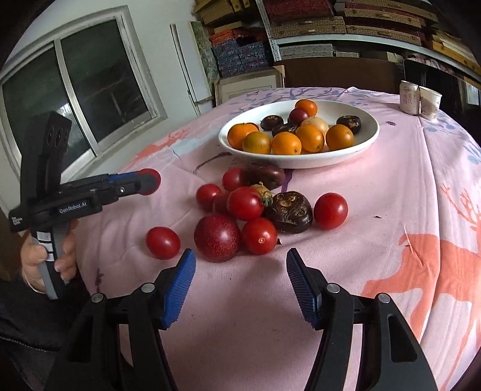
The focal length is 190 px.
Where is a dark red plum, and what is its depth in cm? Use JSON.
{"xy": [217, 238], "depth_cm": 13.5}
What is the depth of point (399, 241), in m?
0.11
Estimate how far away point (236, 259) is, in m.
0.14
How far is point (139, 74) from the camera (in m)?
1.00
